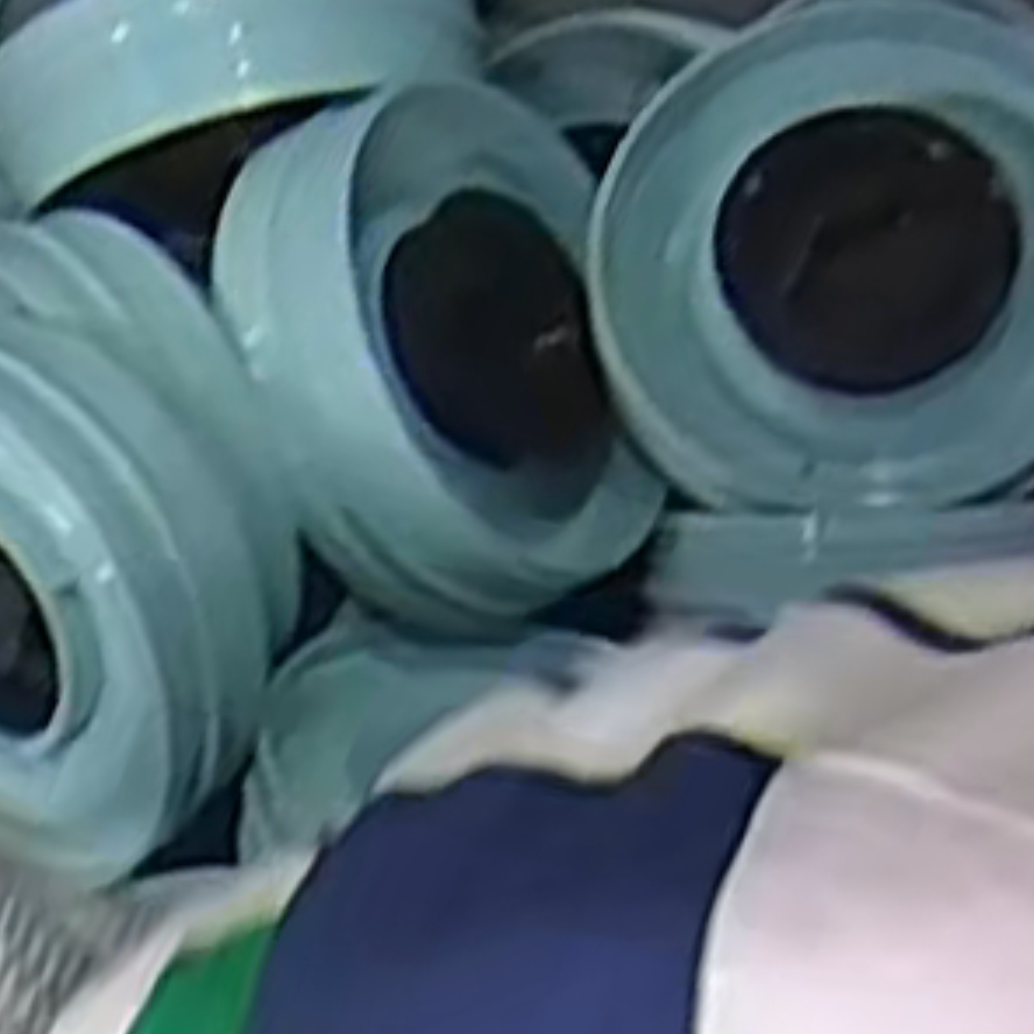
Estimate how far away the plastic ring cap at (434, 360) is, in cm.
63.3
